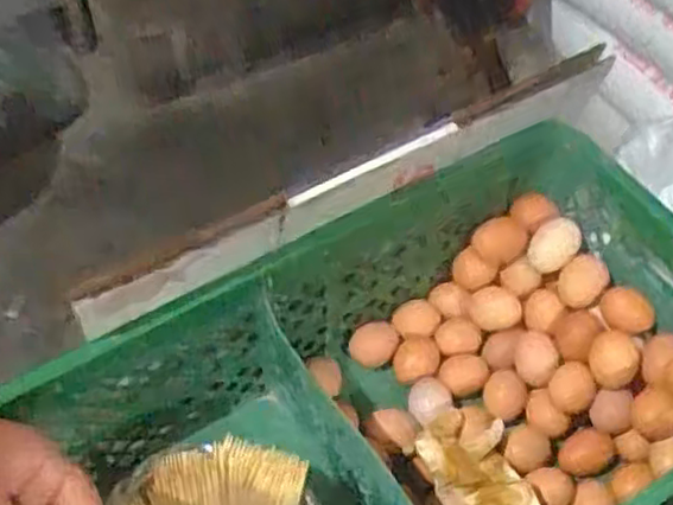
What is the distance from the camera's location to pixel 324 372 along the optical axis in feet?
2.60

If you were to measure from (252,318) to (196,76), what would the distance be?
1.19m

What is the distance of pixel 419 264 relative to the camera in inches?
32.17

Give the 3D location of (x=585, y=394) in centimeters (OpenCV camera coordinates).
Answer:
(22.4, 12.9, 74.1)

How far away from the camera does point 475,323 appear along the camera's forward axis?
0.82 meters

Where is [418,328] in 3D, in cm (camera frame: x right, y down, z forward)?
(8.2, 7.9, 83.5)

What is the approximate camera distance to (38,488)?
0.37 m

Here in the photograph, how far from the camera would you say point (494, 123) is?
2.420 feet

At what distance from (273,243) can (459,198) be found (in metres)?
0.20

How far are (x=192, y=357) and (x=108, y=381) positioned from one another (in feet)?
0.26

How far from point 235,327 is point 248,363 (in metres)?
0.06

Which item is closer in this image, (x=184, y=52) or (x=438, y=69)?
(x=184, y=52)

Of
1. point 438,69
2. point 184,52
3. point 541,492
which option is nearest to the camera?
point 541,492

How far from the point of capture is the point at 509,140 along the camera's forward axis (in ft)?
2.56

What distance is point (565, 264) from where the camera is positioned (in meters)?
0.80

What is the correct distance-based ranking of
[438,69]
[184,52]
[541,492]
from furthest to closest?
1. [438,69]
2. [184,52]
3. [541,492]

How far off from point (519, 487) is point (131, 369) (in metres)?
0.33

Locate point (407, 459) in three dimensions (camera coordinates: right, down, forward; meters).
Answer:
(0.062, 0.182, 0.712)

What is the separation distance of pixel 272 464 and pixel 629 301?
0.36 meters

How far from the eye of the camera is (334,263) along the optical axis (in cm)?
74.3

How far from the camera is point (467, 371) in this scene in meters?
0.81

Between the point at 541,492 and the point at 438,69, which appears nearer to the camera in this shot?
the point at 541,492
